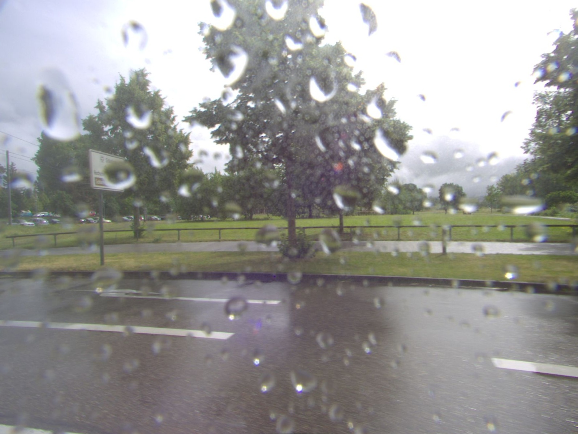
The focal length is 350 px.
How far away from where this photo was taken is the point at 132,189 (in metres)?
21.6

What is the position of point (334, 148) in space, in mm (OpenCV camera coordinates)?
(1553, -2248, 12121)

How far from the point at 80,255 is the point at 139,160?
780cm

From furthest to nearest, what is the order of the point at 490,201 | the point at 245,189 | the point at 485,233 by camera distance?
the point at 490,201 → the point at 245,189 → the point at 485,233

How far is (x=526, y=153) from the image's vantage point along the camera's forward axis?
17.4 m

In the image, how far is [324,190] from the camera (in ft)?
59.8

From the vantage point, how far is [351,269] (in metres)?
9.20

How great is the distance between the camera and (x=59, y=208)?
2961 inches

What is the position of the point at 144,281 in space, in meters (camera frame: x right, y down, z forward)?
(-3.54, 1.51, 8.72)

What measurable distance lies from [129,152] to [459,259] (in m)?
18.5

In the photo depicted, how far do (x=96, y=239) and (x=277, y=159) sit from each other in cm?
1284

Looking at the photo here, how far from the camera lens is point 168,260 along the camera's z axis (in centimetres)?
1198

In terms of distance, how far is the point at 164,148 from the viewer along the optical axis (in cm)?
2070

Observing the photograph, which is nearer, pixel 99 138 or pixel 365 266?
pixel 365 266

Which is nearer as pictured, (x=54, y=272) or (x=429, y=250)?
(x=54, y=272)

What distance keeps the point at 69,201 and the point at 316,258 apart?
80.9 m

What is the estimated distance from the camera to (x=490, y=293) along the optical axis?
6.59 meters

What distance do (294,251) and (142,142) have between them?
12677mm

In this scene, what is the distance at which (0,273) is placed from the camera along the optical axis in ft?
33.8

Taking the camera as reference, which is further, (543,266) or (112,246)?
(112,246)

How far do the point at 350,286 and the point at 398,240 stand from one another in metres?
9.18

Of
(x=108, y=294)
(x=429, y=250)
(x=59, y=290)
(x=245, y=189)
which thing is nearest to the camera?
(x=108, y=294)

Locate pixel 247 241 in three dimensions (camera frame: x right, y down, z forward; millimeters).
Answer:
(-2068, 1180, 18008)
